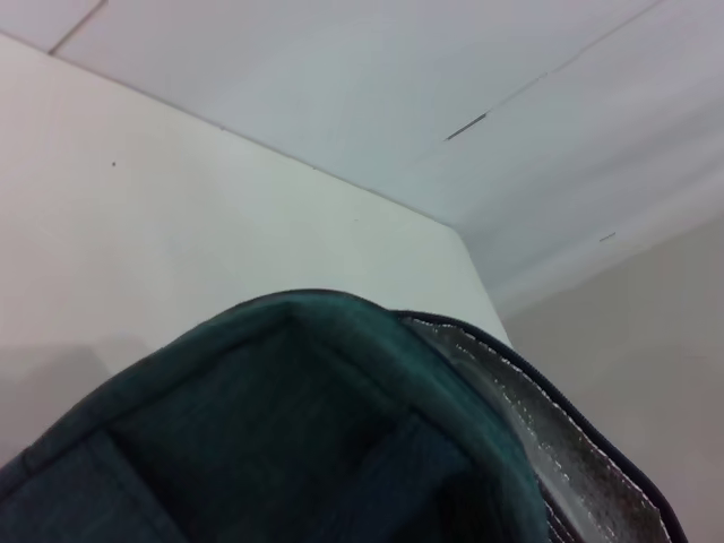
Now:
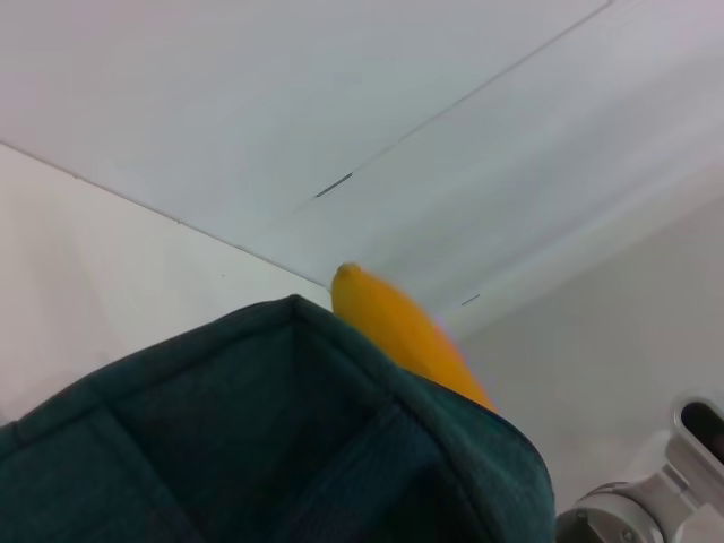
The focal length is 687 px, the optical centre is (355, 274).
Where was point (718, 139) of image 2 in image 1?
out of view
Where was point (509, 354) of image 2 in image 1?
[649, 293]
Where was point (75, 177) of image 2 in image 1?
[220, 131]
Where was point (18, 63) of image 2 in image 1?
[168, 27]
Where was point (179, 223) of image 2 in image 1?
[314, 170]
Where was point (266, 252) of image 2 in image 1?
[397, 195]
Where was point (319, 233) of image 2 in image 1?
[450, 175]
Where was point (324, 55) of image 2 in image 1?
out of view
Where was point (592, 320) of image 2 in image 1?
out of view
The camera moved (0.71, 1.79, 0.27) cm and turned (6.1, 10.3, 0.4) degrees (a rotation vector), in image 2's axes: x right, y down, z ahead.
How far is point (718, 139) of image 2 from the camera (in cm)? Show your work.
In image 1: out of view, so can't triangulate
Depth by eye: about 111.2 cm
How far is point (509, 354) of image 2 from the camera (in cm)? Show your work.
In image 1: (649, 293)
Lens distortion: small
Without the rotation = (649, 293) rotated by (-6.1, -10.3, -0.4) degrees = (514, 362)
Disparity in y = 362 - 354 = 8 px, too small to triangulate
Depth by eye: about 159.0 cm
